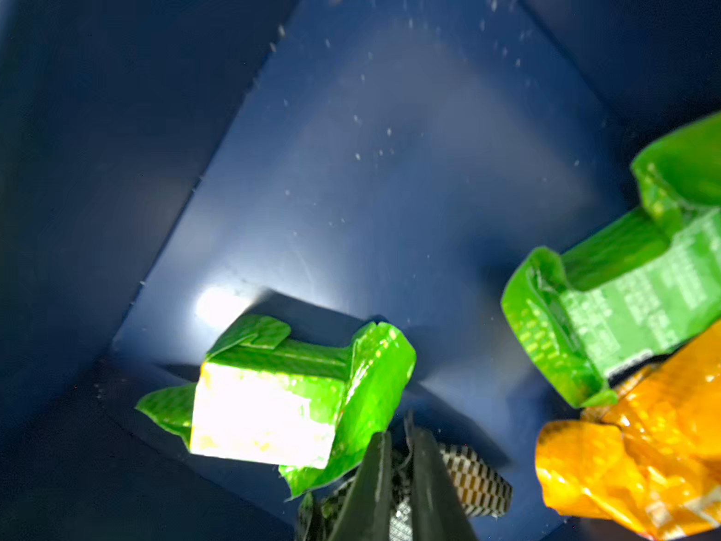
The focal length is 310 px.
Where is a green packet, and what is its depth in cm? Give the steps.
Position in the image: (287, 402)
Opposite edges: (208, 352), (385, 429)
Size in pixels = sqrt((385 - 208)**2 + (429 - 352)**2) = 193 px
True size ~ 6.1 cm
Depth = focal length * true size / size in pixels = 310 * 6.1 / 193 = 9.8 cm
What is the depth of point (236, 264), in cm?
9.8
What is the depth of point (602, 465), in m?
0.094
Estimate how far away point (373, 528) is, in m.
0.063
